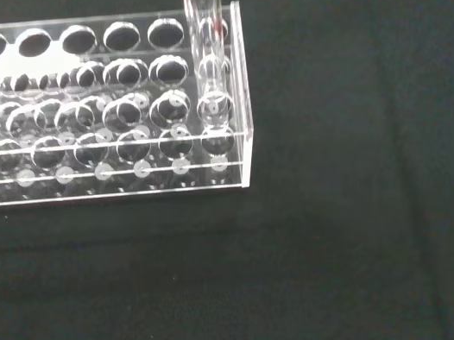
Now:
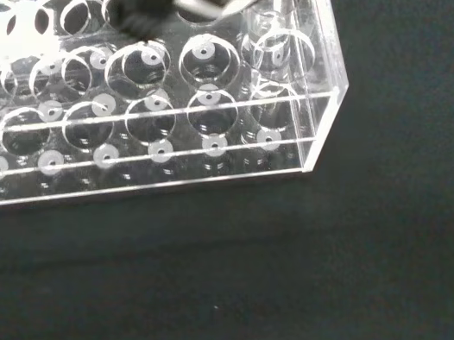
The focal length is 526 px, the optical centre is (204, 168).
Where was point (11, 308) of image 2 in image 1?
[32, 273]
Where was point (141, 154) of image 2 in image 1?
[128, 170]
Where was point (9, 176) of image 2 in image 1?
[35, 182]
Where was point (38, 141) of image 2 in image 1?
[56, 160]
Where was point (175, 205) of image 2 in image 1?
[150, 207]
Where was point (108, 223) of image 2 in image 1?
[102, 218]
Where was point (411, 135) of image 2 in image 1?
[321, 164]
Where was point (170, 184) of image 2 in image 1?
[148, 192]
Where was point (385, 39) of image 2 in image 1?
[308, 95]
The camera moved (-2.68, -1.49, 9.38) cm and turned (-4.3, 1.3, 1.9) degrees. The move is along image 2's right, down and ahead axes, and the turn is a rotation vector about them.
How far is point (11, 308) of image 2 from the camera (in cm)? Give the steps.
In image 1: (32, 273)
Lens distortion: small
Without the rotation = (32, 273) rotated by (4.3, -1.3, -1.9) degrees = (24, 239)
Disparity in y = 239 - 308 = -69 px
Pixels from centre = 239 - 168 = 71 px
Depth = (focal length · move down - pixels from centre · move ahead) / disparity = (526 · (-1.49) - 71 · 9.38) / (-69) = (-783.74 - 665.98) / (-69) = -1449.72 / (-69) = 21.0 cm
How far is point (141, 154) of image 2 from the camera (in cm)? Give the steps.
In image 1: (128, 170)
Lens distortion: small
Without the rotation = (128, 170) rotated by (4.3, -1.3, -1.9) degrees = (115, 133)
Disparity in x = 115 - 141 = -26 px
Pixels from centre = 115 - 204 = -89 px
Depth = (focal length · move right - pixels from centre · move ahead) / disparity = (526 · (-2.68) - (-89) · 9.38) / (-26) = (-1409.68 - (-834.82)) / (-26) = -574.86 / (-26) = 22.1 cm
